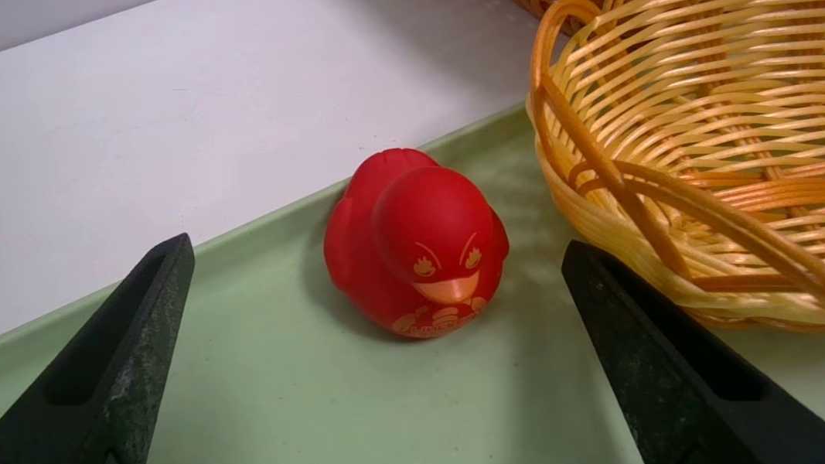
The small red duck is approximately 4.3cm in width.
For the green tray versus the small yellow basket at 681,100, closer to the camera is the green tray.
